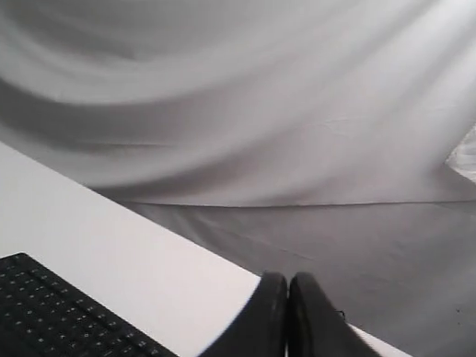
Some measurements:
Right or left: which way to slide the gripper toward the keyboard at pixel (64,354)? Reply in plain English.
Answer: Relative to the end effector, the keyboard at pixel (64,354) falls on the left.
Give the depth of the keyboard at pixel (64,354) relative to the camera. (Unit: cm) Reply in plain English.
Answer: The camera depth at the keyboard at pixel (64,354) is 47 cm.
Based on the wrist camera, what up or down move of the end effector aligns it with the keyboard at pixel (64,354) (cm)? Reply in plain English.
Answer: Aligning the fingers with the keyboard at pixel (64,354), as seen in the wrist camera, takes a vertical move of 24 cm down.
